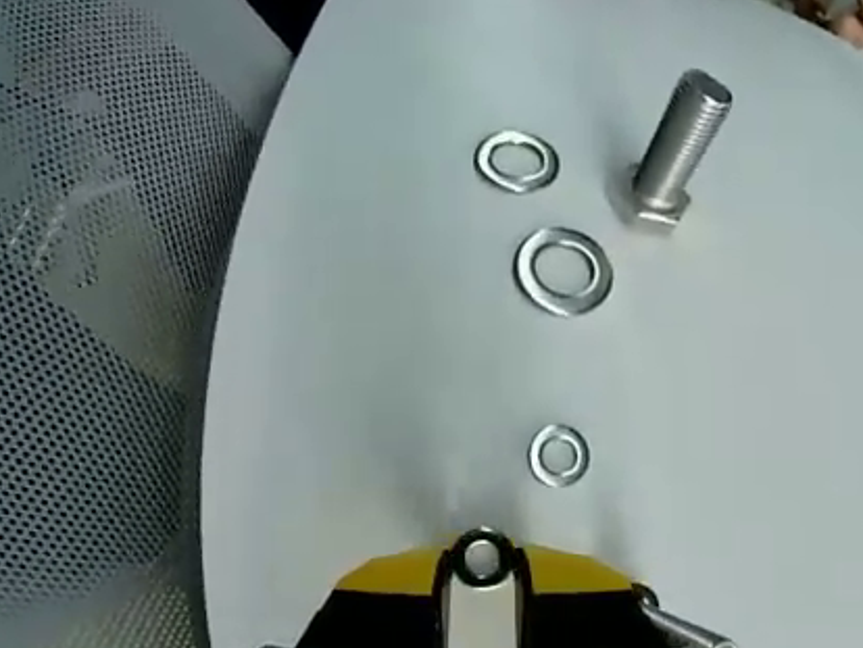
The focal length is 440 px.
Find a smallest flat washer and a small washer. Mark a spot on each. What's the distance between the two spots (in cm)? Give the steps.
Smallest flat washer: at (559, 455), depth ≈ 13.5 cm
Small washer: at (482, 559), depth ≈ 12.4 cm
Gap across the image ≈ 3.9 cm
Depth gap = 13.5 − 12.4 = 1.1 cm
Straight-line distance = √(gap across the image² + depth gap²) = √(3.9² + 1.1²) = 4.1 cm
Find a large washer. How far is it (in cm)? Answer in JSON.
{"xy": [563, 269], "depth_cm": 15.6}
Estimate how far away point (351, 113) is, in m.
0.189
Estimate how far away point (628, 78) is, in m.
0.202
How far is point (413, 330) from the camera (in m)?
0.149
